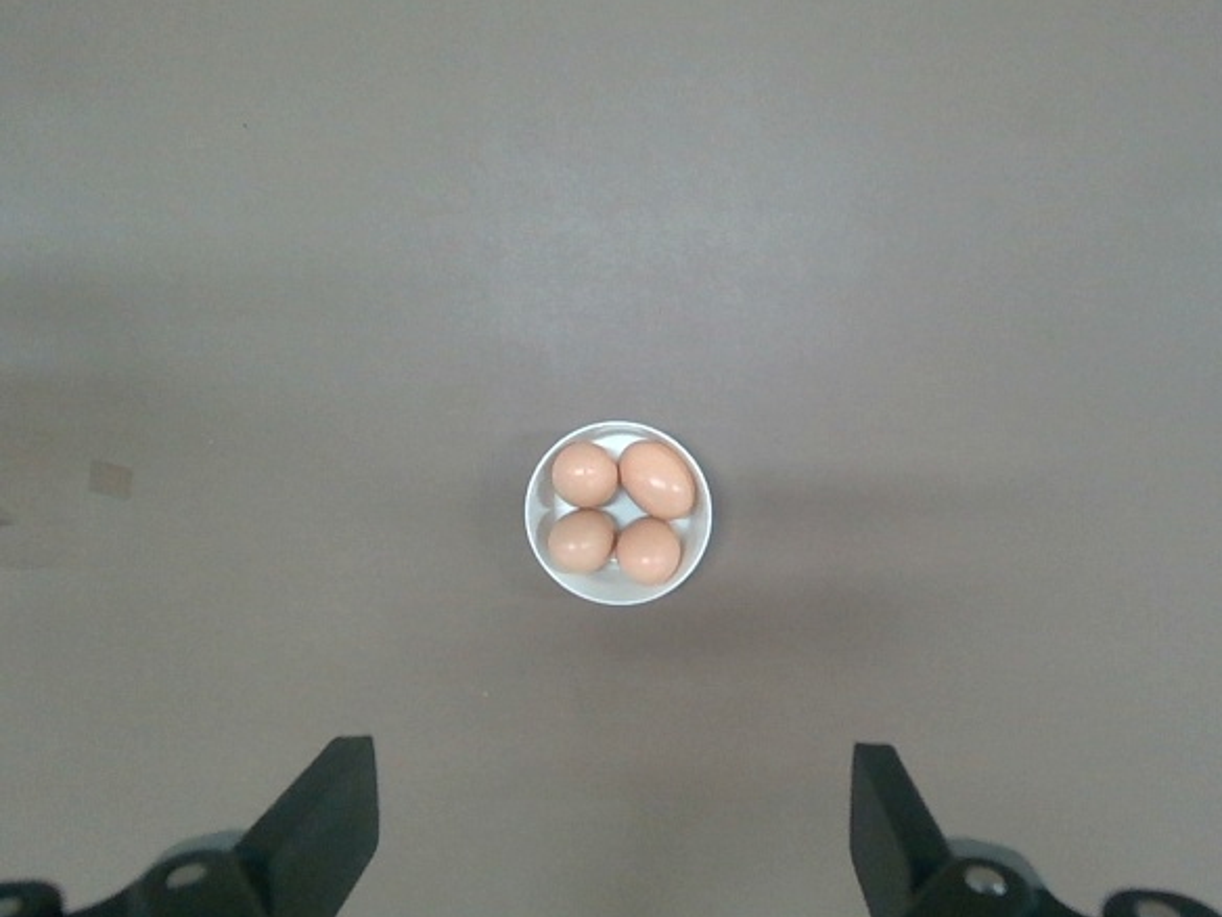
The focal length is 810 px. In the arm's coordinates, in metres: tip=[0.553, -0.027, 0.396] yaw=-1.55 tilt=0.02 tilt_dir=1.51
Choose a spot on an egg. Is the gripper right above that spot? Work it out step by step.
Egg: at (653, 474)
Going straight down, the gripper lands at: (664, 498)
Offset right in the picture ~ -0.007 m
Offset up in the picture ~ 0.016 m
Picture right, in the arm's axes = (cos(yaw), sin(yaw)) = (cos(-1.55), sin(-1.55)) = (0.021, -1.000)
Picture up, in the arm's axes = (-sin(yaw), cos(yaw)) = (1.000, 0.021)
Move = offset right * picture right + offset up * picture up = -0.007 * (0.021, -1.000) + 0.016 * (1.000, 0.021) = (0.016, 0.007) m
New position = tip + move = (0.553, -0.027) + (0.016, 0.007) = (0.569, -0.020) m
Distance to move = sqrt(0.016**2 + 0.007**2) = 0.017 m
Lined up (within 0.02 m)? 0.017 < 0.02, so yes
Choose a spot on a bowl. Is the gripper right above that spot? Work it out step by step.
Bowl: at (607, 585)
Going straight down, the gripper lands at: (664, 498)
Offset right in the picture ~ -0.038 m
Offset up in the picture ~ -0.058 m
Picture right, in the arm's axes = (cos(yaw), sin(yaw)) = (cos(-1.55), sin(-1.55)) = (0.021, -1.000)
Picture up, in the arm's axes = (-sin(yaw), cos(yaw)) = (1.000, 0.021)
Move = offset right * picture right + offset up * picture up = -0.038 * (0.021, -1.000) + (-0.058) * (1.000, 0.021) = (-0.059, 0.037) m
New position = tip + move = (0.553, -0.027) + (-0.059, 0.037) = (0.494, 0.010) m
Distance to move = sqrt((-0.059)**2 + 0.037**2) = 0.070 m
Lined up (within 0.02 m)? 0.070 >= 0.02, so no
